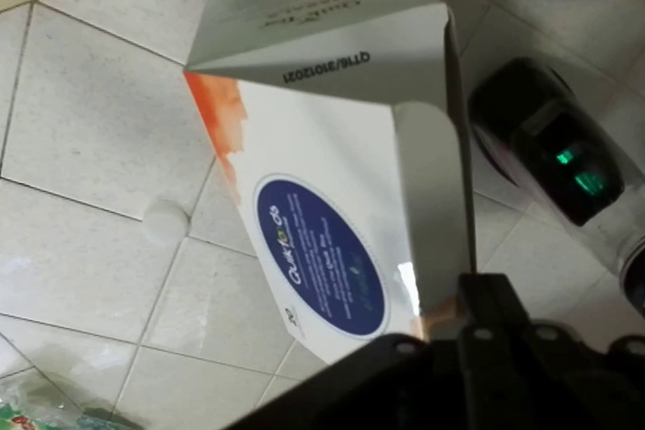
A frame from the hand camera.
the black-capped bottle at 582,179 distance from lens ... 26.6 centimeters
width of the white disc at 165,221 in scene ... 2.9 centimeters
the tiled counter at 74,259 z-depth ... 36.8 centimeters
